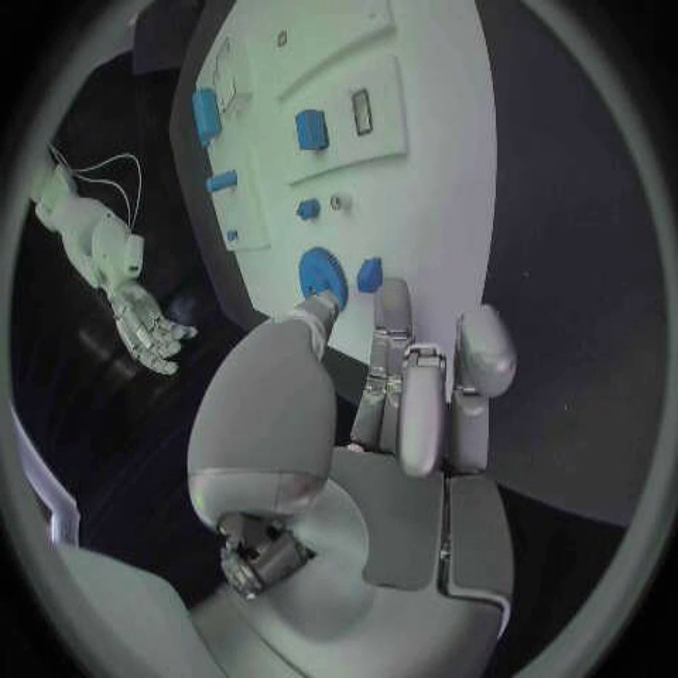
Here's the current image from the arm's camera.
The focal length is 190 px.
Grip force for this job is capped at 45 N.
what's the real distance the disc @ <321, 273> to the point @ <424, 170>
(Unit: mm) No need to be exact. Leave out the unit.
117

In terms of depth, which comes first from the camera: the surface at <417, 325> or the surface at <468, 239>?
surface at <468, 239>

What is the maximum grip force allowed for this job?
The grip force is capped at 45 N.

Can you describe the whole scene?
A large grey robotic hand fills the lower part of a round, wide-angle view, its thumb near a round blue part. Several blue pieces of different shapes sit on a pale surface with raised panels. A white robotic arm and hand hang over a dark area on the left.

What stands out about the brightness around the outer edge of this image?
Dark, nearly black corners

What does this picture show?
A grey robot hand reaches towards blue parts on a pale work surface, with a white robotic hand and arm off to the left.

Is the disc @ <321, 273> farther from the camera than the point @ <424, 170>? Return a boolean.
True

